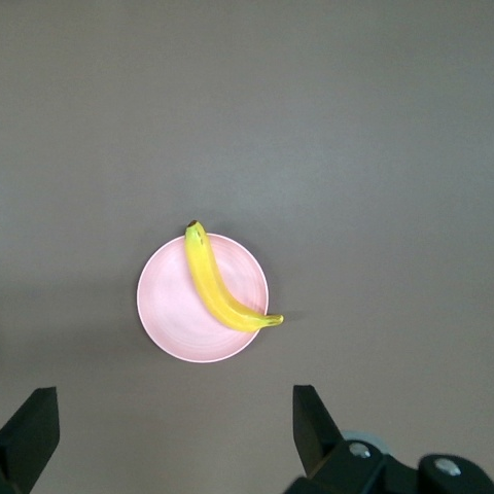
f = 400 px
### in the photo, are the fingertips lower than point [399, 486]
No

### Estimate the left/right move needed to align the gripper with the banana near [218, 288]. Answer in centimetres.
Right: 3.9 cm

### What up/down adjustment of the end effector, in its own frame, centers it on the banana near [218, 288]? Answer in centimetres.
Down: 4.7 cm

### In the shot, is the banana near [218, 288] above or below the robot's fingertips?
Above

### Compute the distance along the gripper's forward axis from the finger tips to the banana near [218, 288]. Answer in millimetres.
417 mm

